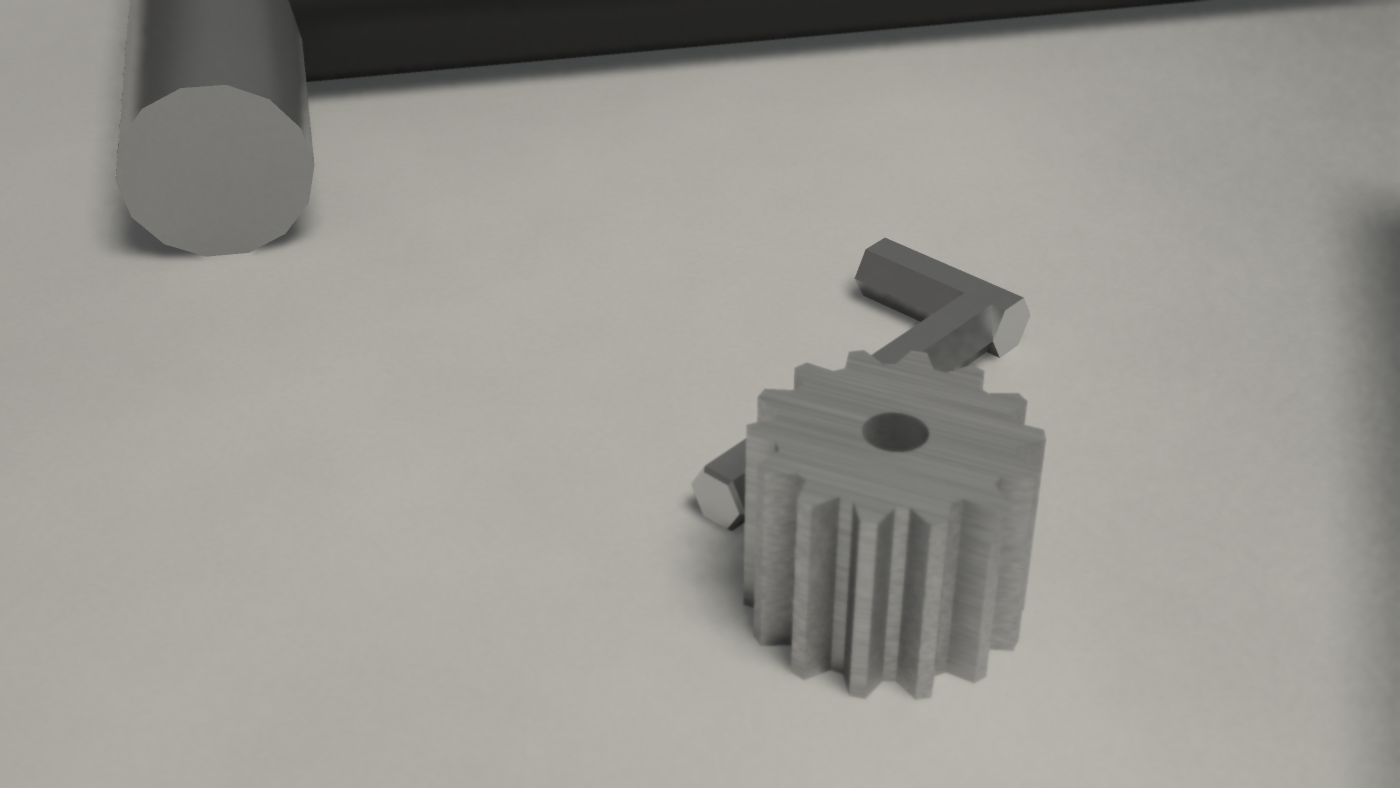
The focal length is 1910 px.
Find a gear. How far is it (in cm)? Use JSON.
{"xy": [889, 521], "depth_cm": 18.8}
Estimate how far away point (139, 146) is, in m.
0.260
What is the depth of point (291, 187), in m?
0.269
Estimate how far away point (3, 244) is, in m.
0.275
